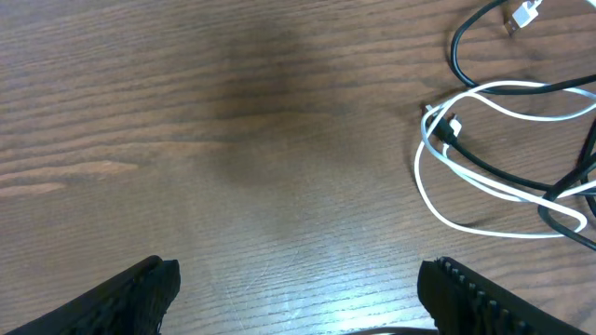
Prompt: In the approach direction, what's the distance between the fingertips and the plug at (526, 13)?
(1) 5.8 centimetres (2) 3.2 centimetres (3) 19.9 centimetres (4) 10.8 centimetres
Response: (3)

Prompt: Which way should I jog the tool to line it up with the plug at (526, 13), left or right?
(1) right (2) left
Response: (1)

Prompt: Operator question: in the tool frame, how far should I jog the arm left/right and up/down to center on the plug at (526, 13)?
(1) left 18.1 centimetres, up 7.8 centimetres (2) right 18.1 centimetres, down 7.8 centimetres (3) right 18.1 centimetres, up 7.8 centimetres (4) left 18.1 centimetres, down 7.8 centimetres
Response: (3)

